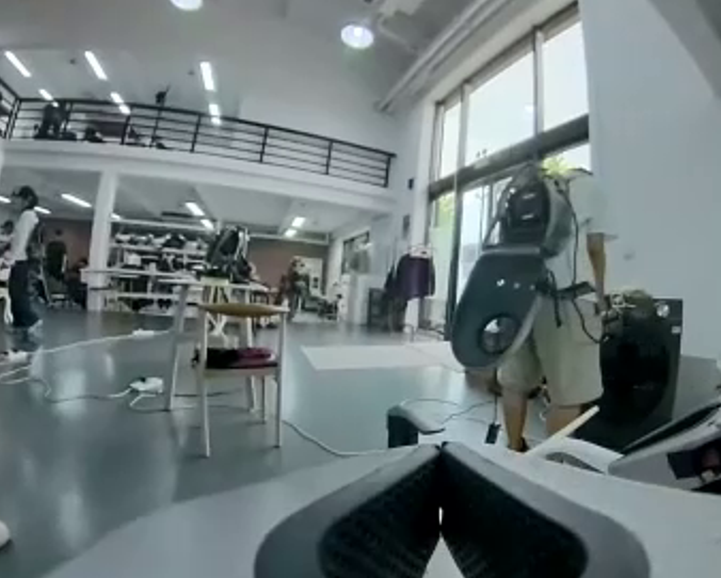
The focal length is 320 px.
Tell me how far into the scene the surface at (271, 395) sits, measured from the camera. [metres] Just the number.
=> 2.19
What's the range from the camera to the surface at (414, 357)? [metres] Just the number.
=> 3.51
Given the surface at (609, 346) and the surface at (321, 280), return the one closer to the camera.
=> surface at (609, 346)
